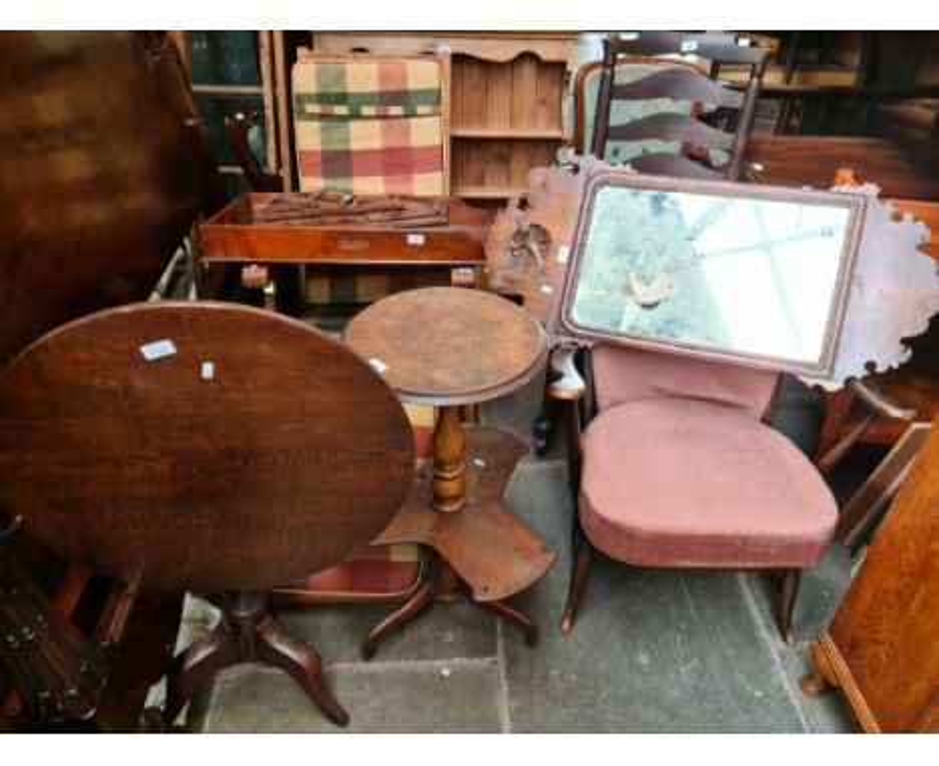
Need the mirror glass @ (715, 269)'s length.
1: 0.54 m
2: 0.76 m
3: 1.08 m
Answer: 1
what length is the wooden tray @ (342, 239)
1: 0.46 m
2: 0.32 m
3: 0.95 m
4: 0.66 m
Answer: 4
Looking at the picture, what's the actual width of the furniture leg foot @ (297, 666)?
1: 0.04 m
2: 0.07 m
3: 0.12 m
4: 0.20 m
Answer: 2
Camera distance of the furniture leg foot @ (297, 666)?
1: 6.12 m
2: 3.28 m
3: 1.76 m
Answer: 3
